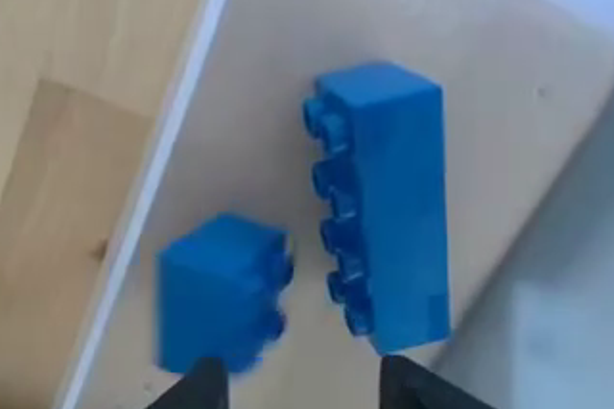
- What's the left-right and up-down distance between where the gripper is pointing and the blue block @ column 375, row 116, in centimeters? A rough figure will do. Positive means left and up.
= (-2, 4)
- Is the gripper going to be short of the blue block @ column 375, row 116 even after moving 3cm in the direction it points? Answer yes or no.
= Yes
